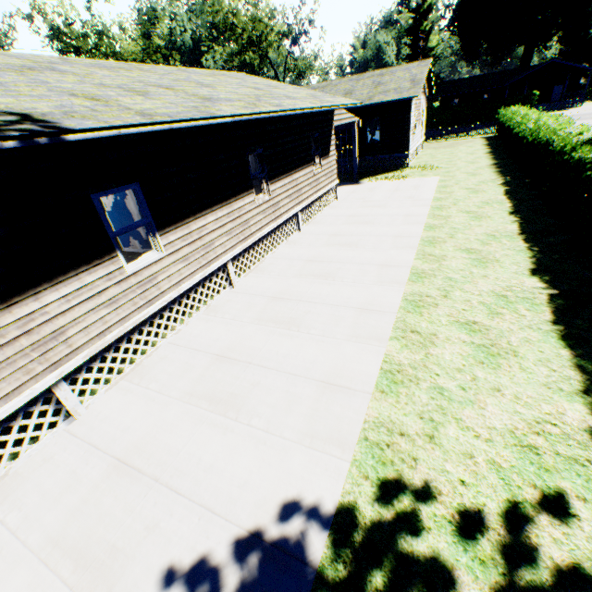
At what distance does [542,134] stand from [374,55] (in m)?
85.5

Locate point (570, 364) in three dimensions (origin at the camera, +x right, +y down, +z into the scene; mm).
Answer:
(4669, 1173, 5039)

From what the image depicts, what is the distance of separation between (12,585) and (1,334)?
3159 millimetres

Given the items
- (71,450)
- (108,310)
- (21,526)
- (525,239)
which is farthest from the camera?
(525,239)

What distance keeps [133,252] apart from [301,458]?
367 inches

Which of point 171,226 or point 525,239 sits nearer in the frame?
point 171,226

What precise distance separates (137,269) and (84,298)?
3.78 feet

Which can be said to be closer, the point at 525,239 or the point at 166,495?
the point at 166,495

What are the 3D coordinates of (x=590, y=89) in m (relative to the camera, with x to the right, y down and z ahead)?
(57.95, -40.66, 58.22)

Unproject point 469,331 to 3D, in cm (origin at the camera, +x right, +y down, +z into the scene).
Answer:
(357, 73, 609)

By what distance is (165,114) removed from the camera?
5.33 m

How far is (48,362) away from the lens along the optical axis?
498cm

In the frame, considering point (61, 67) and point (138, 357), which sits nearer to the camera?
point (138, 357)

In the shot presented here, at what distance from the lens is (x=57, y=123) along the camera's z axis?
387 cm

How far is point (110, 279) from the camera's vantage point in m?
5.76

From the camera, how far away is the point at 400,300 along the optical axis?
24.3 feet

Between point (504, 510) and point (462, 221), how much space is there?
10381 millimetres

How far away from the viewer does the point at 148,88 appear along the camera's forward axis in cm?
720

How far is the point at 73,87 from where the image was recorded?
19.0 ft

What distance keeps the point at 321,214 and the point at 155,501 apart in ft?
43.6

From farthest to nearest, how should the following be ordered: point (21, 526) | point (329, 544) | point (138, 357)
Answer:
point (138, 357)
point (21, 526)
point (329, 544)

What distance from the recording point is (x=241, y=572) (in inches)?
129

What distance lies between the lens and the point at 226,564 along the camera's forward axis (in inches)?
132
